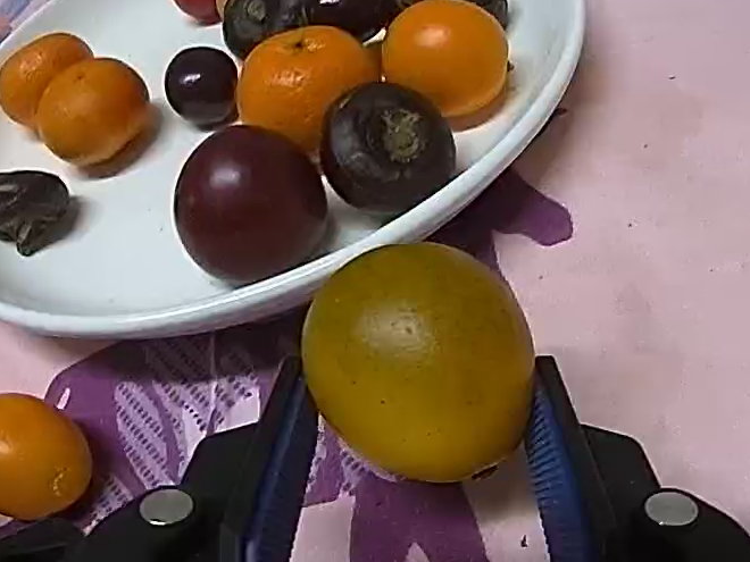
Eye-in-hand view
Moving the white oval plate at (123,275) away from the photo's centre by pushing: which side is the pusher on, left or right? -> right
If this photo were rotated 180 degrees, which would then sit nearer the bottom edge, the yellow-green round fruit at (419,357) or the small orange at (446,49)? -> the small orange
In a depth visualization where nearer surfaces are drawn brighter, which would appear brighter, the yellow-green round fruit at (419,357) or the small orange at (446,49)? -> the yellow-green round fruit
